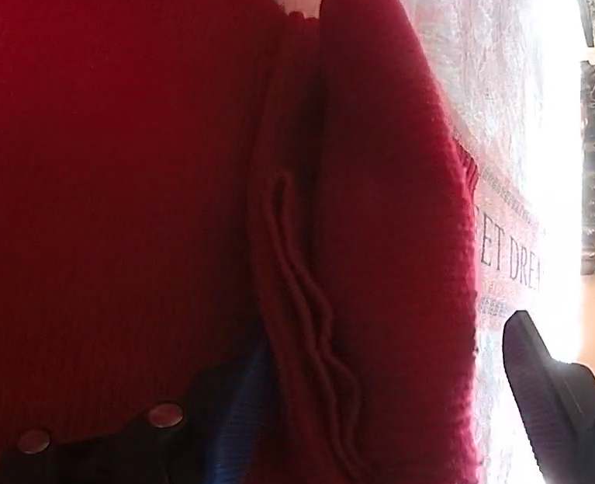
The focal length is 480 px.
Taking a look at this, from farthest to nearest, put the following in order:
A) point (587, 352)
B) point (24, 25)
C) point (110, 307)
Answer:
point (587, 352), point (110, 307), point (24, 25)

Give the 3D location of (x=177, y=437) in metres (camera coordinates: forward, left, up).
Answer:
(0.076, 0.022, -0.034)

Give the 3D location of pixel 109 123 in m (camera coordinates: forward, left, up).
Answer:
(0.108, 0.047, 0.028)

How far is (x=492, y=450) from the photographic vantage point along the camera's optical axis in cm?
39.4

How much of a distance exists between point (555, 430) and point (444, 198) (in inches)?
2.23

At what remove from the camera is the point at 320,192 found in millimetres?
125

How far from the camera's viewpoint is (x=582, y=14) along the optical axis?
1.337 metres

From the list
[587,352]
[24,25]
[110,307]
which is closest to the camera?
[24,25]

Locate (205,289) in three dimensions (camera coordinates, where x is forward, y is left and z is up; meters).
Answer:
(0.131, 0.026, -0.013)

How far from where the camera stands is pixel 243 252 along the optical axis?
141mm

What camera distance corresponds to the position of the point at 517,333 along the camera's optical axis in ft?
0.324

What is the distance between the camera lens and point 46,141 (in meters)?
0.097

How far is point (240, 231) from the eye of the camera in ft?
0.459

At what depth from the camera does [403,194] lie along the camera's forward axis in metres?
0.107

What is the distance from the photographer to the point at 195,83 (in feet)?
0.420

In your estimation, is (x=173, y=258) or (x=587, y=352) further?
(x=587, y=352)

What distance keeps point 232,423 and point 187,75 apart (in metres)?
0.091

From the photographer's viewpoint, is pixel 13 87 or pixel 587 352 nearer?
pixel 13 87

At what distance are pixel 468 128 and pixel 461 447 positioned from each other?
29.0 centimetres

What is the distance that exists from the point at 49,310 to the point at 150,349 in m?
0.029

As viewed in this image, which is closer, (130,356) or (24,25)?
(24,25)

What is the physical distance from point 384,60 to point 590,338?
102.38 inches

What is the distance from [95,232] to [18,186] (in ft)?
0.073
